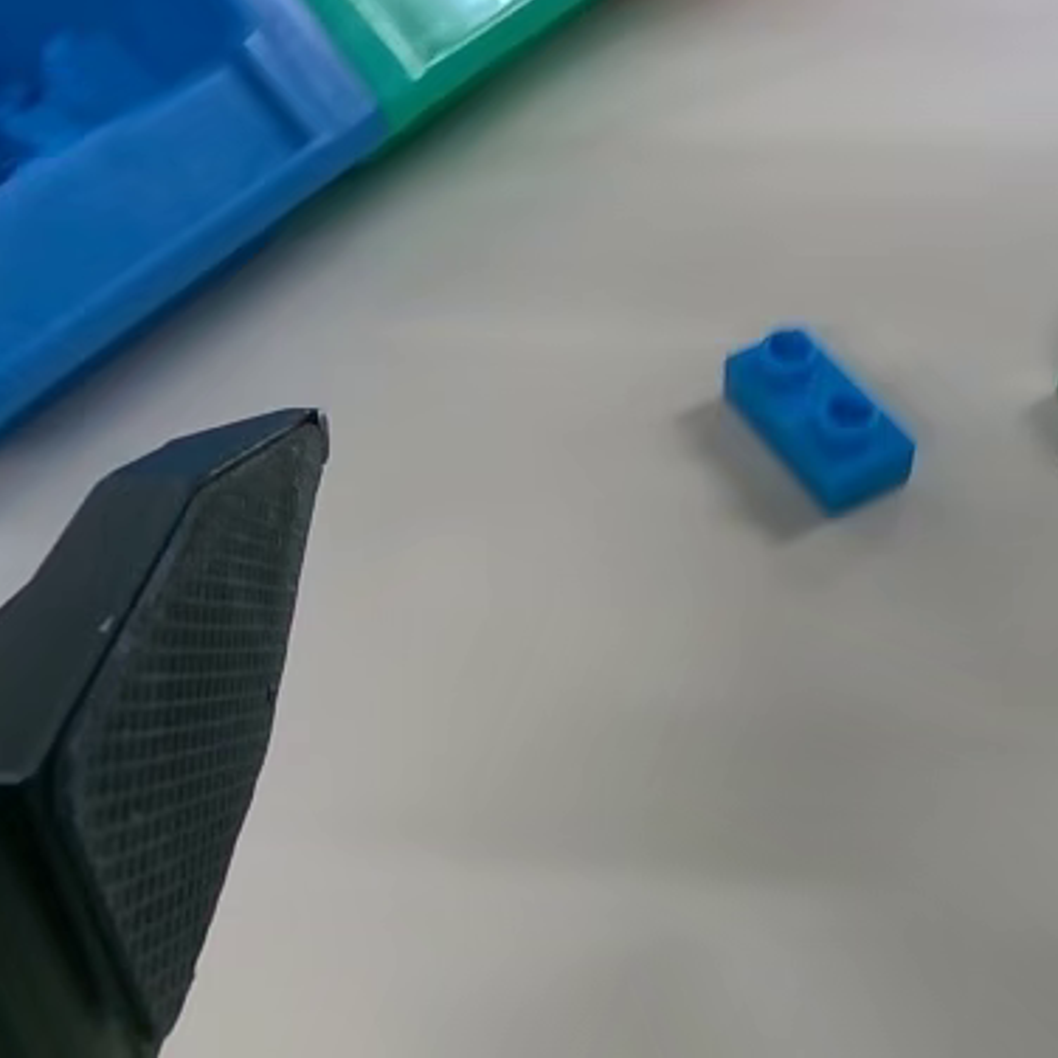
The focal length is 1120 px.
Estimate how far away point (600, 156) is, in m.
0.24
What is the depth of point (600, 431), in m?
0.18
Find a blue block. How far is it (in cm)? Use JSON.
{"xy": [823, 423], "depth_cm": 16.7}
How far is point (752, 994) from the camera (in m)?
0.11
